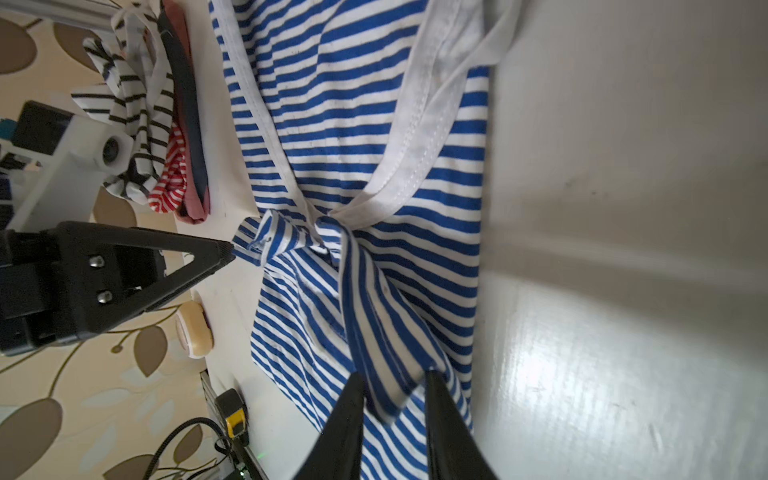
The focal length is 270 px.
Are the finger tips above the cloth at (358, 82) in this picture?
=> no
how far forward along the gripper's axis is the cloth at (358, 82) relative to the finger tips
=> approx. 0.088 metres
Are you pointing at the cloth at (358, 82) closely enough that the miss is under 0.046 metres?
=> no
